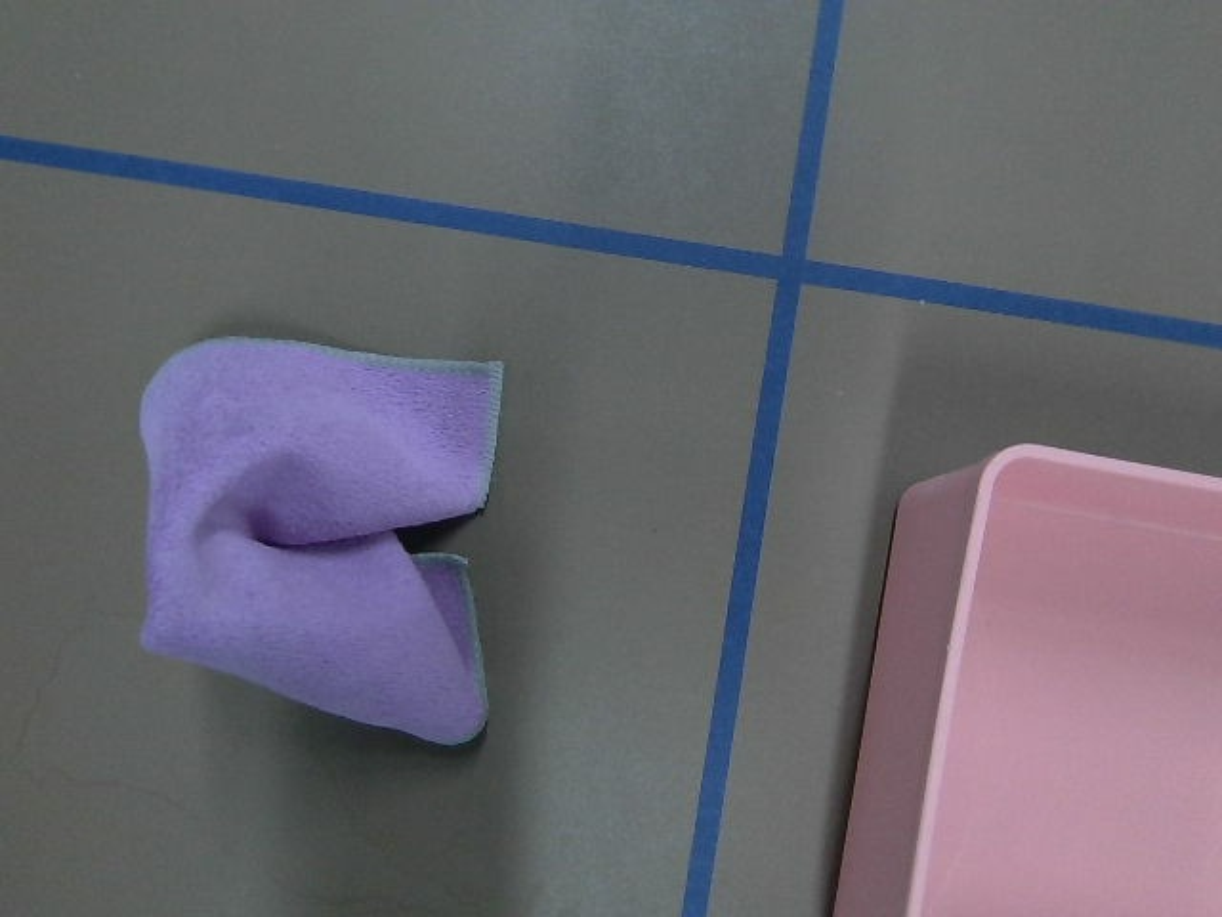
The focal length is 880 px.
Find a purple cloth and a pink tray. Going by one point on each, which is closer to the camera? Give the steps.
Purple cloth: at (291, 449), depth ≈ 30.0 cm
Pink tray: at (1041, 763), depth ≈ 36.6 cm
Comparison: 30.0 < 36.6
Answer: purple cloth
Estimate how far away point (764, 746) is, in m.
0.369
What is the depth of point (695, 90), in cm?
38.2
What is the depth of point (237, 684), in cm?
37.0
